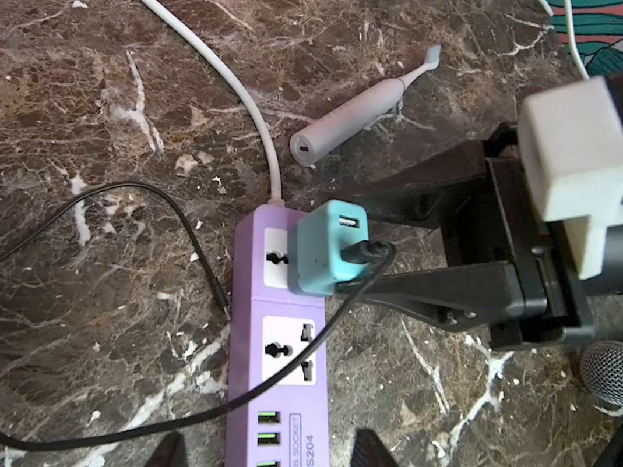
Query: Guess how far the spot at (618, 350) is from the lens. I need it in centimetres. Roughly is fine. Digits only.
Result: 38
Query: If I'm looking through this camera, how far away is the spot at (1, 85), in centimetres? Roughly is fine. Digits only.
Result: 20
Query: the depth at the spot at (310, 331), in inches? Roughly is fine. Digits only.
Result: 9
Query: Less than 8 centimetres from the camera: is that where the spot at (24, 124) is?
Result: No.
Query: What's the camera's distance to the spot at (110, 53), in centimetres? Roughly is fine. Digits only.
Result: 24
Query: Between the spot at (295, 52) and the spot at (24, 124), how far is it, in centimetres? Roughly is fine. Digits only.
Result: 21
